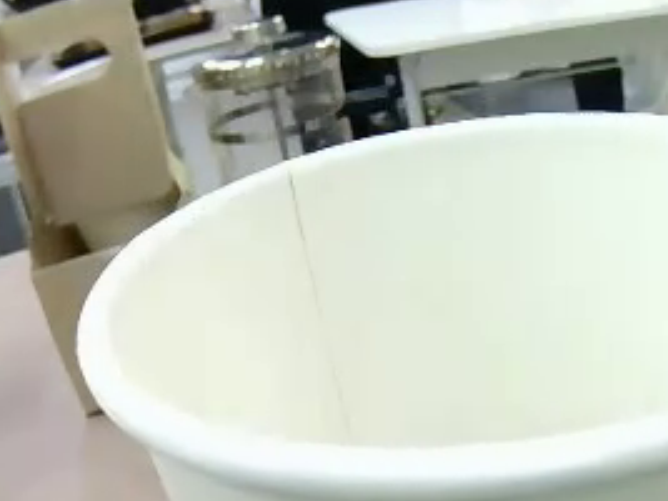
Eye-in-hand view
Question: What is the true 3D distance from the point at (354, 16) to the point at (491, 63) in millimetres?
Answer: 429 millimeters

Question: Next, the distance between the point at (569, 21) and the point at (131, 46). I need it in millimetres.
Answer: 1116 millimeters

Question: Find the depth of the point at (131, 46). I need it in millimetres.
Answer: 536 millimeters

Question: what is distance of the point at (46, 136) to the camera
I need it in millimetres.
Answer: 544 millimeters

Question: Let me know the depth of the point at (569, 21). I need it in millimetres.
Answer: 1488 millimeters

Question: Judging by depth only, is the point at (83, 21) nearer to the viewer than the point at (491, 63)?
Answer: Yep

